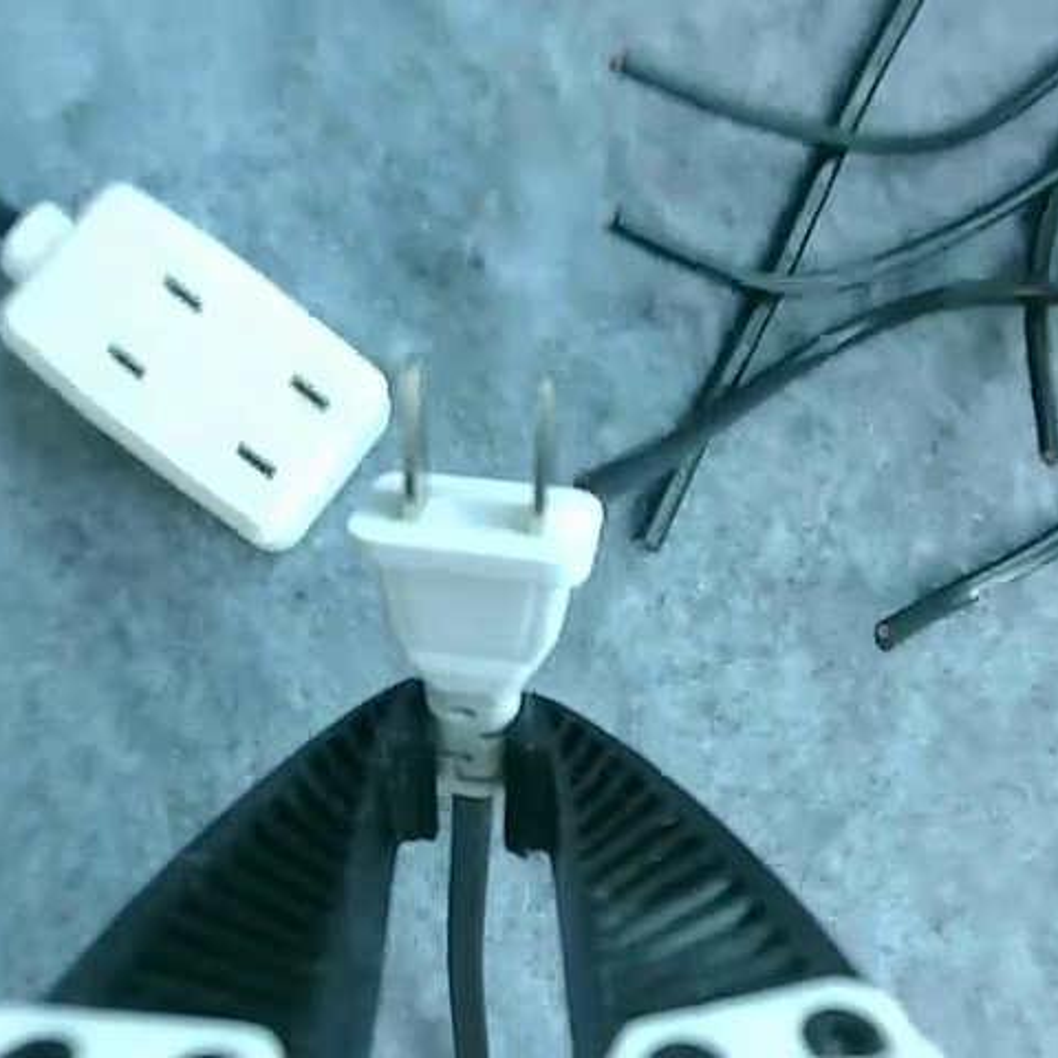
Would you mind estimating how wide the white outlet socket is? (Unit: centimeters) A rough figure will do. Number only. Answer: 3
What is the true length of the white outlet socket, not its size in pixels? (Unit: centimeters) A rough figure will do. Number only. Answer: 6
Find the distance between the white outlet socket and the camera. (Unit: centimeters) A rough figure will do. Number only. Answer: 14
